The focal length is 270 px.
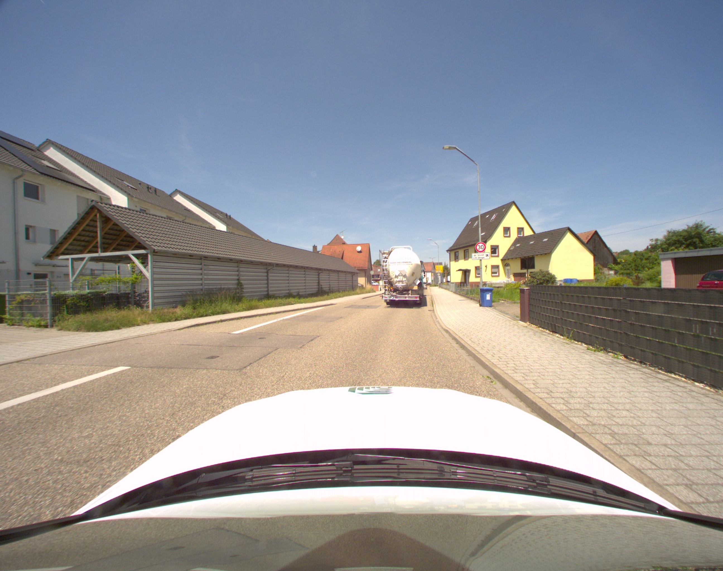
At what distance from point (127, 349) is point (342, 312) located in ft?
30.7

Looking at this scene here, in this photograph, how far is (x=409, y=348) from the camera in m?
6.59

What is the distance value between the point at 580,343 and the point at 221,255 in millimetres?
14973

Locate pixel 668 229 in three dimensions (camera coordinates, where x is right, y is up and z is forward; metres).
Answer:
(59.40, 10.64, 53.20)

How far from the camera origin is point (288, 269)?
2085 centimetres

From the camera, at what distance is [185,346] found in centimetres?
687

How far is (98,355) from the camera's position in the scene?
5966 millimetres

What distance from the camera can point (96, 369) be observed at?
4.98 meters

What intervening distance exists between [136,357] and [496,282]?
3205cm

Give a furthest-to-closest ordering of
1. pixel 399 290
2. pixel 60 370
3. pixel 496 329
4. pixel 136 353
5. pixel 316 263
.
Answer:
pixel 316 263, pixel 399 290, pixel 496 329, pixel 136 353, pixel 60 370

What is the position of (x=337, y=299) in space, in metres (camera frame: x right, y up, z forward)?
(-2.79, -1.43, 26.21)

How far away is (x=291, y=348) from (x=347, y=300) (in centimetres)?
1792

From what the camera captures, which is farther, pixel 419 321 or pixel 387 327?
pixel 419 321

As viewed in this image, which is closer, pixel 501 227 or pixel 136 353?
pixel 136 353

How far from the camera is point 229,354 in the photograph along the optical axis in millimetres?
5985

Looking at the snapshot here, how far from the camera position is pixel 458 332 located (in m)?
8.03

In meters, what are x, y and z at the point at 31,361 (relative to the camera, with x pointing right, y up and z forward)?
(-6.74, -1.55, 5.45)

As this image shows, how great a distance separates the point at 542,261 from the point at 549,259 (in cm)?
106

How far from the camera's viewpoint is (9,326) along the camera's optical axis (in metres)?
8.91

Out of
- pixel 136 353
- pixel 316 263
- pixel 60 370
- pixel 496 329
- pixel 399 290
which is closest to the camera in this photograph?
pixel 60 370

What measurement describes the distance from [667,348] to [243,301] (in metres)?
15.3

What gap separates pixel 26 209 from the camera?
16359 mm
